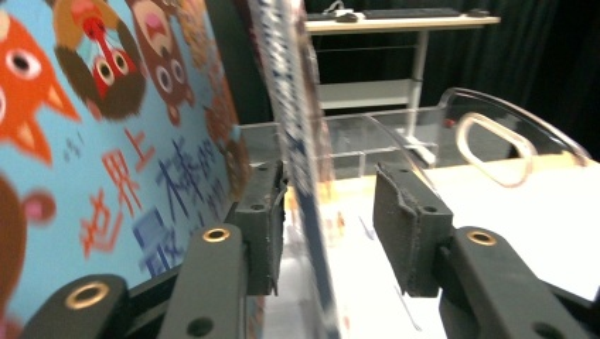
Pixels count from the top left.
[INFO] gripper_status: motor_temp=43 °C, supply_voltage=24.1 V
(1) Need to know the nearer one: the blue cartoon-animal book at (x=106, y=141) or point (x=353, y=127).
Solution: The blue cartoon-animal book at (x=106, y=141).
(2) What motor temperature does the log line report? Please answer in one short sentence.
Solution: The reported motor temperature is 43 °C.
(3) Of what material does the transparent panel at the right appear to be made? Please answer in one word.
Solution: Plastic
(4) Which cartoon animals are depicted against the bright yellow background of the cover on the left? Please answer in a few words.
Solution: The background is light blue, not yellow.
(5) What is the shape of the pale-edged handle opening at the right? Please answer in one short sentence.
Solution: The opening is an elongated loop with rounded ends.
